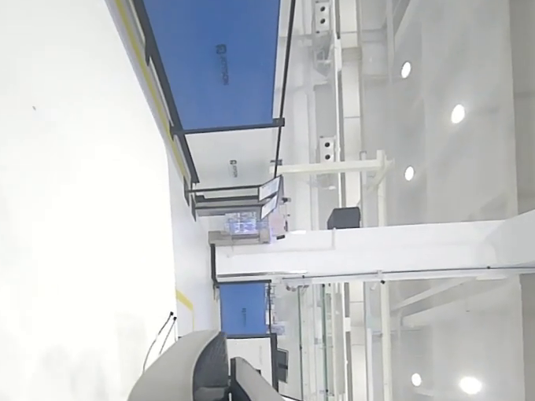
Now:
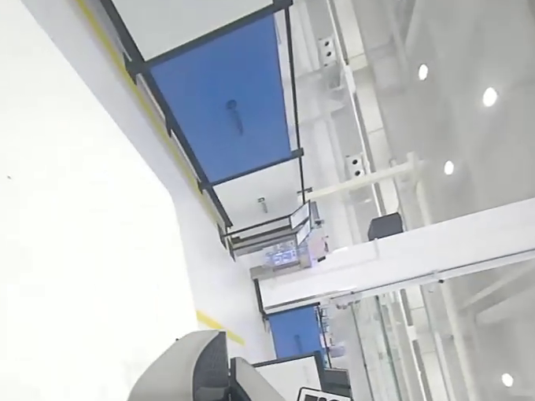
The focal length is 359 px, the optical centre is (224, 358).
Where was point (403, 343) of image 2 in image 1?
[337, 333]
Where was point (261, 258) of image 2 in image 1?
[222, 223]
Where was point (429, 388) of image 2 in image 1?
[351, 376]
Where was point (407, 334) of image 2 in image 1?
[342, 325]
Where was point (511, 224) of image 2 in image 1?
[450, 240]
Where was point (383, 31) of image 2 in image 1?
[379, 15]
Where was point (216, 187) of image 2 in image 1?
[189, 137]
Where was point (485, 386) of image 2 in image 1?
[398, 382]
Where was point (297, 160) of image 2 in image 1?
[276, 130]
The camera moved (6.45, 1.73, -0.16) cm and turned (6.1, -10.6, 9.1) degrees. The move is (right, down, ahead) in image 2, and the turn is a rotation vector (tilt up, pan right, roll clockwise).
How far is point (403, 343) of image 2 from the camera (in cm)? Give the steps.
In image 1: (337, 333)
Lens distortion: small
Without the rotation = (337, 333) rotated by (-6.1, 10.6, -9.1) degrees = (412, 346)
Shift in x = 412 - 403 = 9 px, too small to triangulate
Depth by eye ≈ 455.5 cm
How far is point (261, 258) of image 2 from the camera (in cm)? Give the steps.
In image 1: (222, 223)
Lens distortion: small
Without the rotation = (222, 223) rotated by (-6.1, 10.6, -9.1) degrees = (270, 261)
Shift in x = 270 - 261 = 9 px, too small to triangulate
Depth by eye ≈ 413.6 cm
